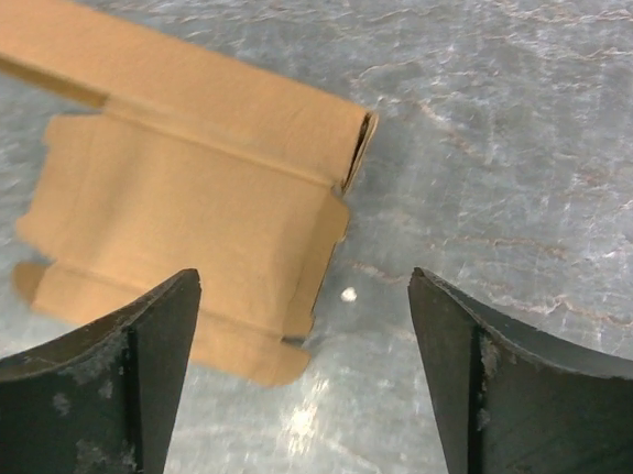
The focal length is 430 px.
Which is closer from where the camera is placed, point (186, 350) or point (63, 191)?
point (186, 350)

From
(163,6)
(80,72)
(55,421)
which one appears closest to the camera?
(55,421)

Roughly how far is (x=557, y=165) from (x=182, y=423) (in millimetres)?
238

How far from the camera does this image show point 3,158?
21.5 cm

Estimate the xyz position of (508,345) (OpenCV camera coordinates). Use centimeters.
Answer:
(3.7, 2.1, 8.4)

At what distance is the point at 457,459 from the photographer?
109 mm

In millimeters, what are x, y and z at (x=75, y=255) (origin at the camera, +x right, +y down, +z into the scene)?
(-124, 10, 219)

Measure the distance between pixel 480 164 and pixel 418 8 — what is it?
0.085 metres

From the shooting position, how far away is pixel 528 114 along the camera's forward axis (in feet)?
0.717

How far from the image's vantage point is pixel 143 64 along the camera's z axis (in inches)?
5.13

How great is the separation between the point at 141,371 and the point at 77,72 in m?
0.092

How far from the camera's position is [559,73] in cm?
21.7

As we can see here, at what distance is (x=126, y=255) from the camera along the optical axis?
0.219 m

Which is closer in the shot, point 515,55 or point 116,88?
point 116,88

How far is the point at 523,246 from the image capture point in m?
0.224

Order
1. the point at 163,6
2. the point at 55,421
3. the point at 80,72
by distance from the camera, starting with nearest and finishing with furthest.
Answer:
the point at 55,421 → the point at 80,72 → the point at 163,6

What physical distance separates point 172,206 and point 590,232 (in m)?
0.217

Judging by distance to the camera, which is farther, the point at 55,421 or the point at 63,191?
the point at 63,191

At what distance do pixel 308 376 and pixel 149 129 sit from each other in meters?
0.152

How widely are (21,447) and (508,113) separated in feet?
0.755

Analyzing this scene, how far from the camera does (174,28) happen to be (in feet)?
0.694

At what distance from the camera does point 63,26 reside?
0.423 feet

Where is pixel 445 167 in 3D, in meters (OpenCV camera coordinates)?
(0.066, -0.035, 0.220)
